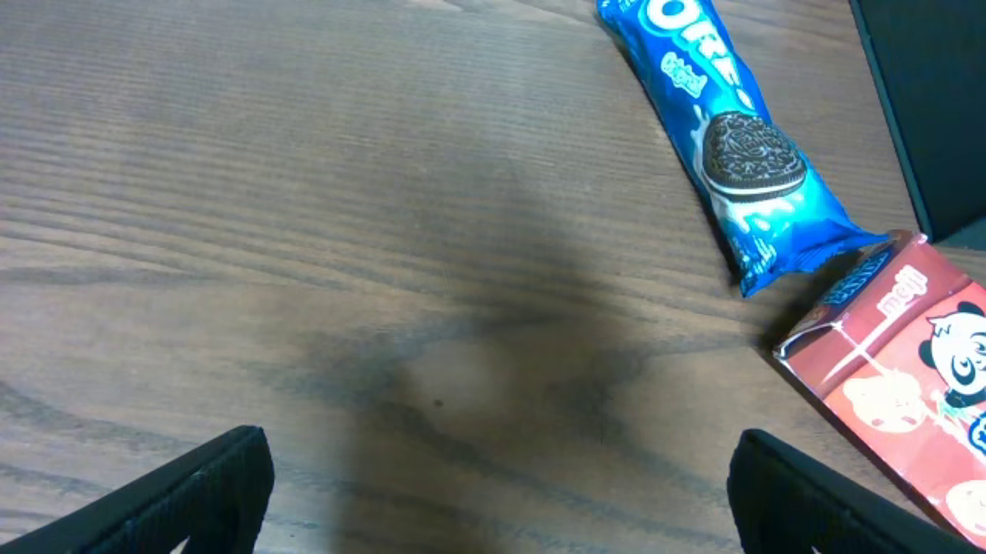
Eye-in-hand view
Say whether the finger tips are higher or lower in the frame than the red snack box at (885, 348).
lower
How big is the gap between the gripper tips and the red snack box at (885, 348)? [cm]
16.0
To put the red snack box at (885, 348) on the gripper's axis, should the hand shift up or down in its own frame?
down
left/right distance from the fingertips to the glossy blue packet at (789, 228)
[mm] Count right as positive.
117
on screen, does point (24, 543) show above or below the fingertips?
below
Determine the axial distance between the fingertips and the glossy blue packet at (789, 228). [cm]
11.5
